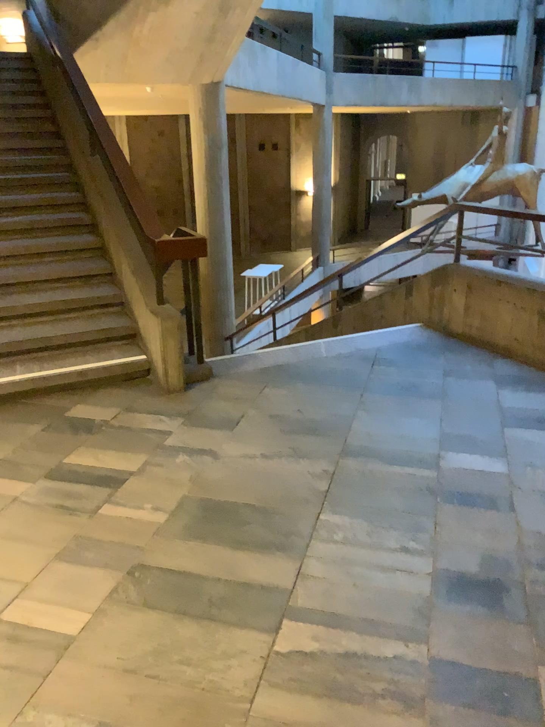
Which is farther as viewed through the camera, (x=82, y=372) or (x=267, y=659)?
(x=82, y=372)

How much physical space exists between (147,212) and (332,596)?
2.56 metres

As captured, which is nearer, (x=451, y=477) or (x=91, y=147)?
(x=451, y=477)

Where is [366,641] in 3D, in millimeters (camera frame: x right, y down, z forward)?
(287, 865, 1822)

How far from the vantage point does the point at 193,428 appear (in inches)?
127

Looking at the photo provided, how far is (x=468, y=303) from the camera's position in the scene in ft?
14.4

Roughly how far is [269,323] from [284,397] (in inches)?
55.2

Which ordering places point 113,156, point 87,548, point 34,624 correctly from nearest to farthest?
point 34,624 < point 87,548 < point 113,156

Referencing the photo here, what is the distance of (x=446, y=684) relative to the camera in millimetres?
1679

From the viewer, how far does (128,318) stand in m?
4.11

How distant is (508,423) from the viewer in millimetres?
3146

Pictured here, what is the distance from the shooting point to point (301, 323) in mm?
4988

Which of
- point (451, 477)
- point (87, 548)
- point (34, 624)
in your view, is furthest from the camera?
point (451, 477)

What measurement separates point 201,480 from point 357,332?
2.33 metres

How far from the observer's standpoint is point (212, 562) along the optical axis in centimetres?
219

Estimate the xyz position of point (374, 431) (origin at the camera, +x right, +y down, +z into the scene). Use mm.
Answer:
(534, 393, 3115)

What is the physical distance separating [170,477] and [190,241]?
1447 mm

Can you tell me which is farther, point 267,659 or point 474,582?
point 474,582

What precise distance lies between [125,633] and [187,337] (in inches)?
86.9

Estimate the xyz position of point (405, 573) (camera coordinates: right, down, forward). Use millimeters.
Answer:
(469, 760, 2100)

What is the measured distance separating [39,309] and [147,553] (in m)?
2.46

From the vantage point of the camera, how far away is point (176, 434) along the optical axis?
3.16 meters

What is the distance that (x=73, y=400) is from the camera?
3.58 meters
